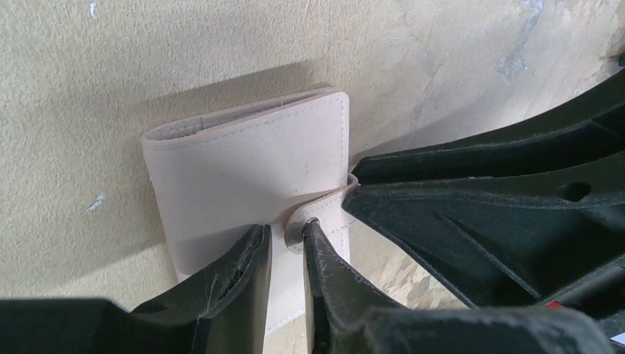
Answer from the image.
**distance from camera to point (482, 150)? Tell me briefly.**
Looks like 16.0cm.

**Point (374, 255) to point (450, 58), how far? Tell me briefly.**
They're about 11.9cm apart.

**If I'm looking through this camera, how far away is point (436, 258)? Tell me briefly.**
Maybe 16.3cm.

**Give me the depth of point (552, 294). Tell me briefly.**
It's roughly 14.3cm from the lens.

**Report the depth value at point (405, 173). Tell me briefly.**
Somewhere near 17.4cm.

